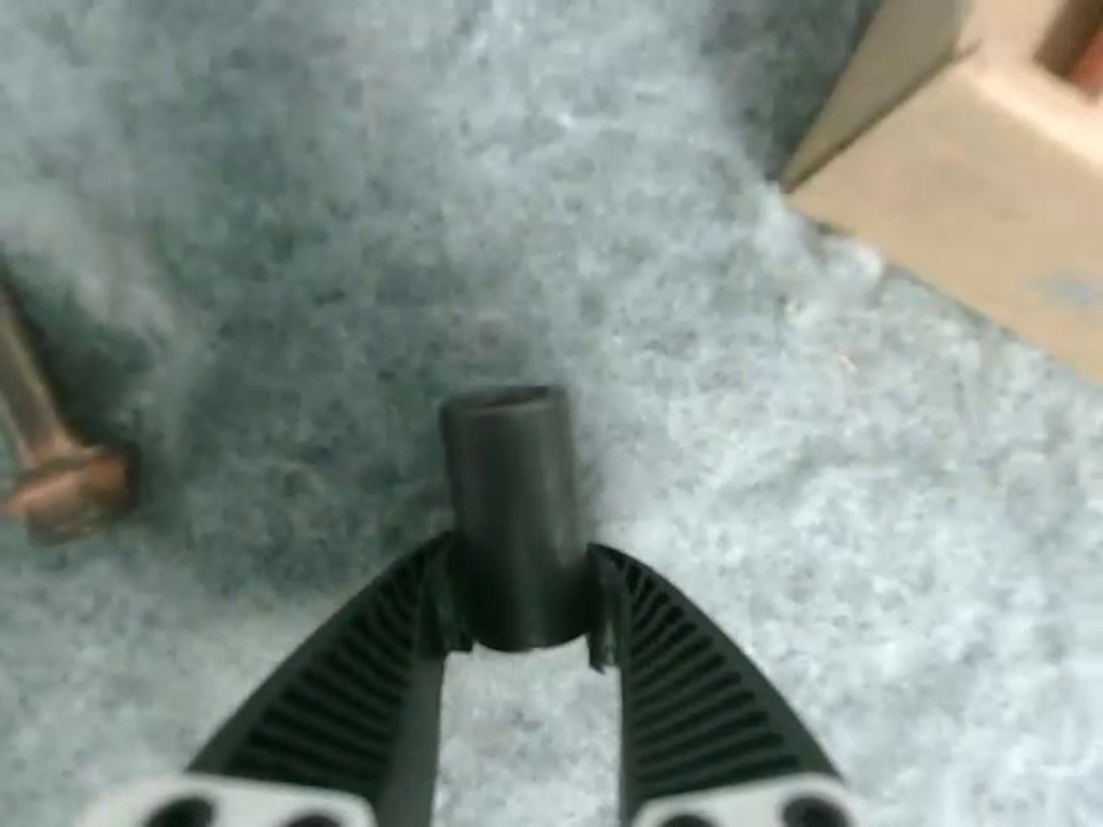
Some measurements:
* **width (the black sleeve at column 512, row 502):** 1.8 cm
* **the black sleeve at column 512, row 502 measured length:** 3.7 cm
